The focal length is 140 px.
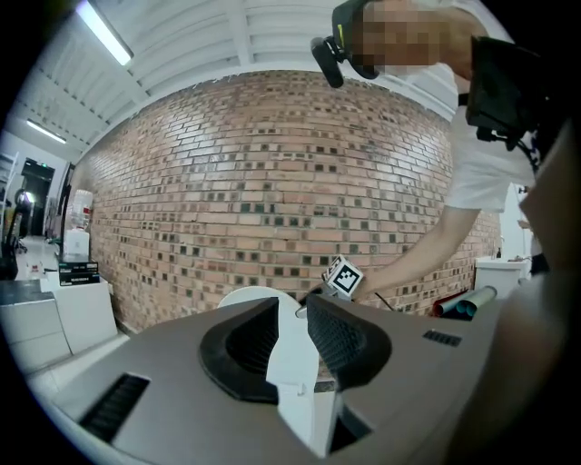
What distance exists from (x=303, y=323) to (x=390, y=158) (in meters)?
1.041

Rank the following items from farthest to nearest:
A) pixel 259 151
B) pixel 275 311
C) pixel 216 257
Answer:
1. pixel 259 151
2. pixel 216 257
3. pixel 275 311

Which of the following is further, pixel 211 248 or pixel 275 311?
pixel 211 248

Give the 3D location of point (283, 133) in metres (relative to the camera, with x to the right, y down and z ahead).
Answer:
(-0.051, -0.577, 0.731)

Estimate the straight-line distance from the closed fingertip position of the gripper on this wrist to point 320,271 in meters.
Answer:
0.574

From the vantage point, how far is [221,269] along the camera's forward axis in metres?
0.642

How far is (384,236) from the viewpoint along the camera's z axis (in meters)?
0.666

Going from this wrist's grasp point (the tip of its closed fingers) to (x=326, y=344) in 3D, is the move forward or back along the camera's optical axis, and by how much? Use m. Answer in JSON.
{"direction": "back", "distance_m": 0.037}

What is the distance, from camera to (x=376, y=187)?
0.696 meters

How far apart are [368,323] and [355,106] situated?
4.202ft

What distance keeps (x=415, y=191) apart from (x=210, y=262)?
1.304 metres

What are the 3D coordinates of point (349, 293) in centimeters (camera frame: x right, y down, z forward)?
(13.7, 15.6, 29.4)

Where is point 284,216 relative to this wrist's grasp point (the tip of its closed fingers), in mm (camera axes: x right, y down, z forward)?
(-46, -112, 564)

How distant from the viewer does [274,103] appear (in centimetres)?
76.3

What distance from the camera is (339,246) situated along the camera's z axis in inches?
25.95

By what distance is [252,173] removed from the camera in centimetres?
69.8

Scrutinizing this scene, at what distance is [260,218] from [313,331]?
62.2cm

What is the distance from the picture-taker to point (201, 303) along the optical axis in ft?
2.034

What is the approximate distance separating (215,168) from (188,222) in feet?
1.138

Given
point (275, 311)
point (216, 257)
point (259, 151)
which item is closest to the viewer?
point (275, 311)

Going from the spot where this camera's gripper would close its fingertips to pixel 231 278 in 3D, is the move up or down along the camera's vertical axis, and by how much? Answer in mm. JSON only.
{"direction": "down", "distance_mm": 201}

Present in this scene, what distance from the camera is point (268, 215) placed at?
67.3cm

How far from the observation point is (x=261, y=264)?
0.647m

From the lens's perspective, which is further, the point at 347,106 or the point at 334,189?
the point at 347,106

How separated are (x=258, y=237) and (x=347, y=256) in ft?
1.490

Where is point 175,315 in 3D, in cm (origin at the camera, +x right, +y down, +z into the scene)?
(-71.9, 54.0, 60.5)
